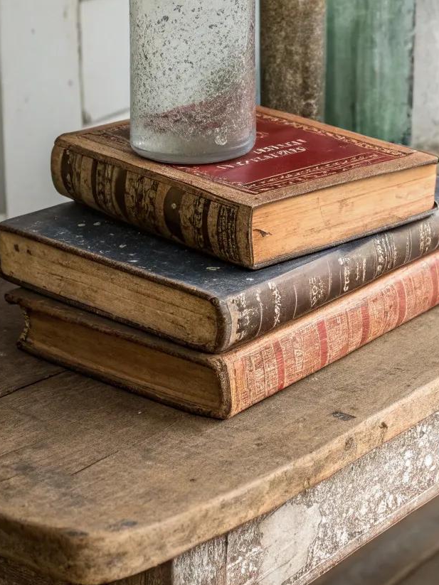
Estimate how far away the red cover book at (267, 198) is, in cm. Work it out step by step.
Edge pixels: (61, 135), (396, 225)
Physical size ≈ 26.9 cm
Size in pixels = √((396 - 61)² + (225 - 135)²) = 347 px
Focal length ≈ 2280 px
Distance from the camera = focal length × physical size / size in pixels = 2280 × 26.9 / 347 = 176.7 cm
